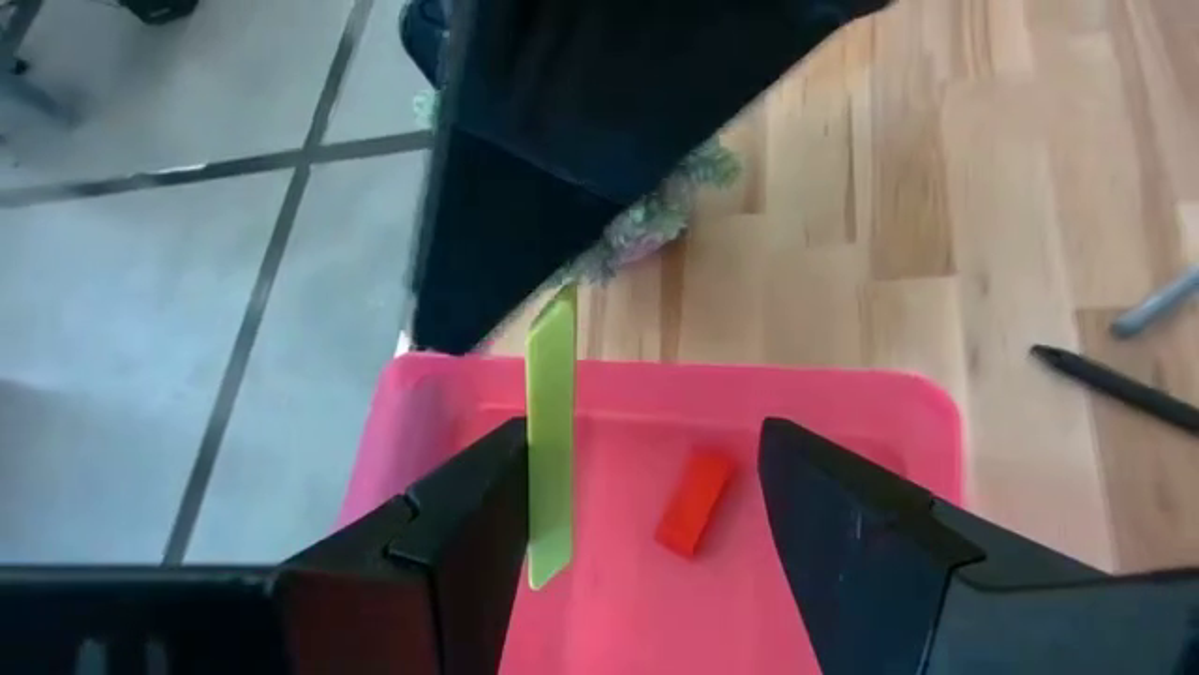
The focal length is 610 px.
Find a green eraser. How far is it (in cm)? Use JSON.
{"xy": [555, 325], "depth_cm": 9.4}
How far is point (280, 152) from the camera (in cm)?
204.7
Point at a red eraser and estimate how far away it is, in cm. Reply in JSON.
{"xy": [709, 467], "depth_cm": 28.9}
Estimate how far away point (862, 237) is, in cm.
31.6
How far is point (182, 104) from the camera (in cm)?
241.2
